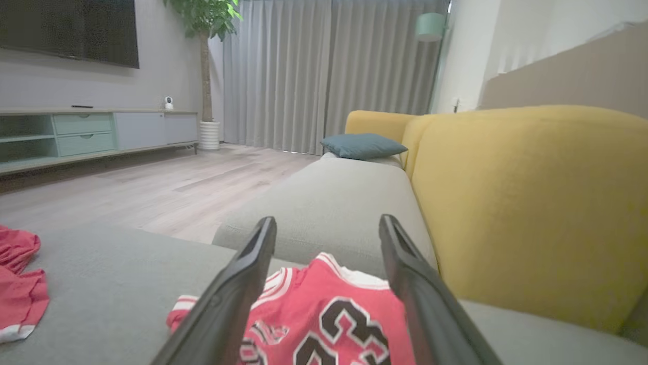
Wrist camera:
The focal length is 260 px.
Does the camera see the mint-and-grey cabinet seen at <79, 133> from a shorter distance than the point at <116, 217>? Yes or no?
no
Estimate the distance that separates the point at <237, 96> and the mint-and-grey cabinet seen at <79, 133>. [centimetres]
approximately 240.8 centimetres
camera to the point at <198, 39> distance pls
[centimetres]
approximately 338.2 centimetres
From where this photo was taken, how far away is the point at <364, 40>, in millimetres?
approximately 3482 millimetres
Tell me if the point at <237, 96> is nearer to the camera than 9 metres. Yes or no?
yes
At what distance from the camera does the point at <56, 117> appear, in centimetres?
approximately 171.0 centimetres
